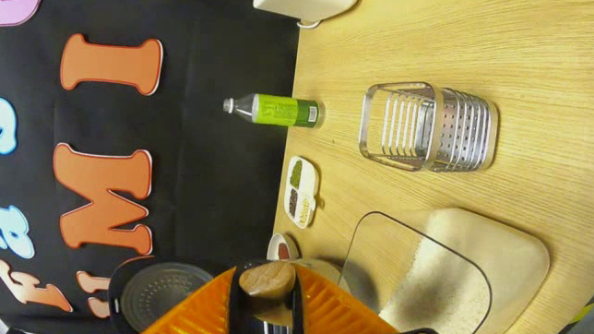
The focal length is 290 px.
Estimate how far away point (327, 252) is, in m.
0.518
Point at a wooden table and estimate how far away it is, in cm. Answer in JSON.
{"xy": [499, 29], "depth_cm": 19.5}
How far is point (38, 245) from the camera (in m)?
0.727
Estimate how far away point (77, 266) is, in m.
0.775
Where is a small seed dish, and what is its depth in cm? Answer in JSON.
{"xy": [302, 192], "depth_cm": 64.3}
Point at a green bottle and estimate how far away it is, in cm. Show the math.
Location: (277, 110)
Opposite edges: (223, 104), (320, 116)
Size in pixels = √((320 − 223)² + (116 − 104)²) = 98 px
Real size ≈ 19.8 cm
Distance = focal length × real size ÷ size in pixels = 290 × 19.8 ÷ 98 = 58.6 cm
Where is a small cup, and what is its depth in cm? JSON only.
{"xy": [281, 247], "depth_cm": 70.5}
